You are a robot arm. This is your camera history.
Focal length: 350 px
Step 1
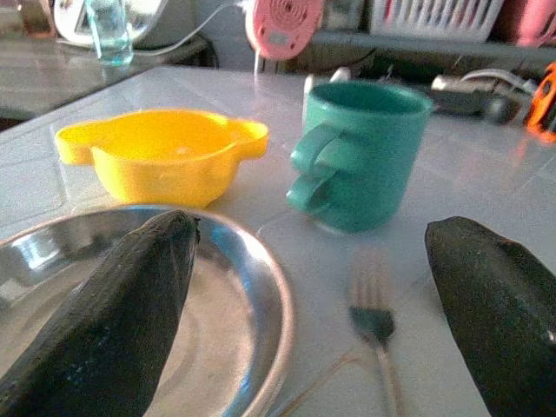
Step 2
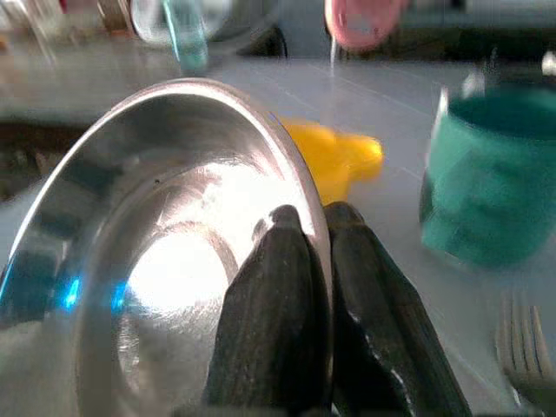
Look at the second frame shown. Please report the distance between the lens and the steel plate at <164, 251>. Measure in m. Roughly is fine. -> 0.15m
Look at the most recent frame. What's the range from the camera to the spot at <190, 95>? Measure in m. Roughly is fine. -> 0.11m
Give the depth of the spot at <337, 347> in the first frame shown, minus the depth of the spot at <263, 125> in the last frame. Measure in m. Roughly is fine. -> 0.08m
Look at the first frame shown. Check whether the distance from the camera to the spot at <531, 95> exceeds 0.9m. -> no
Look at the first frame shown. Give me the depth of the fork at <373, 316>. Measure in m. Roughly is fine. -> 0.19m
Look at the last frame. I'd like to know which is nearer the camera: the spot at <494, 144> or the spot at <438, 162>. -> the spot at <494, 144>
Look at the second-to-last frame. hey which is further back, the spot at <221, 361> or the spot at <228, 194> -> the spot at <228, 194>
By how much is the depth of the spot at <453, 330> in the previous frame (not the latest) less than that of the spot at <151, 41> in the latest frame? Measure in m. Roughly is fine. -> 0.72m
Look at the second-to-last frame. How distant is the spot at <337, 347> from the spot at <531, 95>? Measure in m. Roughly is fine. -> 0.57m
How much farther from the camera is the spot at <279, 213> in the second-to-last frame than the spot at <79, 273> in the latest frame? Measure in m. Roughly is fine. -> 0.12m
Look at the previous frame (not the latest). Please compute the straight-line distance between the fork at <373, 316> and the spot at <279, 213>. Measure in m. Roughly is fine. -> 0.11m
